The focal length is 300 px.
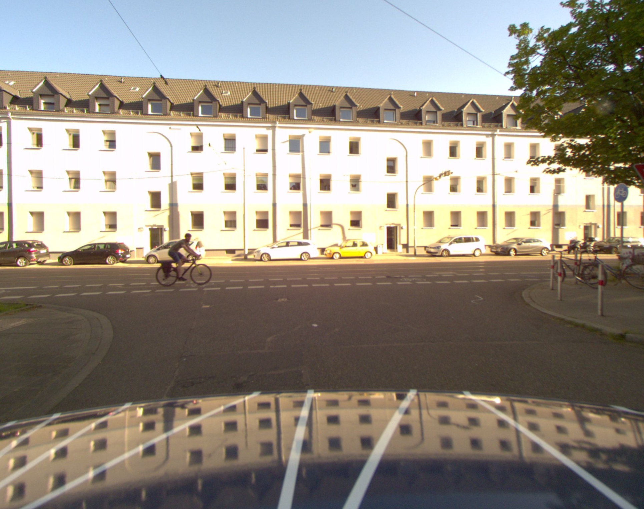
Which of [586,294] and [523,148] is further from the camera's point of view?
[523,148]

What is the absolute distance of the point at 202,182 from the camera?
931 inches

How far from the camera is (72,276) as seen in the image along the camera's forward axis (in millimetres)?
13588

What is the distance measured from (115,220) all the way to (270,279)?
698 inches

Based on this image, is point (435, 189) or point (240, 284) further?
point (435, 189)

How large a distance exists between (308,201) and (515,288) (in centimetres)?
1685

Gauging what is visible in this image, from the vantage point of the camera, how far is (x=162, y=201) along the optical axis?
22873 millimetres

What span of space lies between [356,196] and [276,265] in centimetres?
1033

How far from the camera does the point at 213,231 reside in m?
23.5

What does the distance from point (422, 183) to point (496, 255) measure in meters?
8.27

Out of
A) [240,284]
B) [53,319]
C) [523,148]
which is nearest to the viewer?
[53,319]

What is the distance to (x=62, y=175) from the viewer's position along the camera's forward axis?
851 inches

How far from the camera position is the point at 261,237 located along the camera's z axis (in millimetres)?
24183

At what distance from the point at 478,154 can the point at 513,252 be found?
1075 cm

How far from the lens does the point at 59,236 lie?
21837 millimetres

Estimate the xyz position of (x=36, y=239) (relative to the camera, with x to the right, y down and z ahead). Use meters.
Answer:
(-21.13, -1.13, 21.62)

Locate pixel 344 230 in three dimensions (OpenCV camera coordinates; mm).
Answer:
(1777, -2050, 25225)

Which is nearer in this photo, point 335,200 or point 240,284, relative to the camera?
point 240,284

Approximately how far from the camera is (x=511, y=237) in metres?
27.7

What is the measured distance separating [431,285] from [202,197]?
1909 cm

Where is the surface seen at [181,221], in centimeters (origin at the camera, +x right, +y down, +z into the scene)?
(-1093, -260, 2313)

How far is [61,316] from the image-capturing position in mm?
6991

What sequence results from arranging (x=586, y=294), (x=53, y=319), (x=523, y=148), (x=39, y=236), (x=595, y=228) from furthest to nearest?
(x=595, y=228)
(x=523, y=148)
(x=39, y=236)
(x=586, y=294)
(x=53, y=319)
